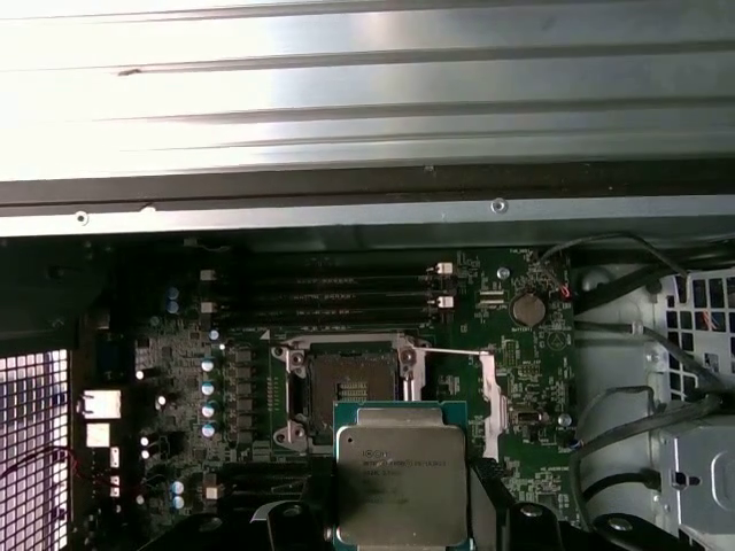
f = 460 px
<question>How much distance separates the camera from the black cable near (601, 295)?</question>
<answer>Approximately 30.0 centimetres.</answer>
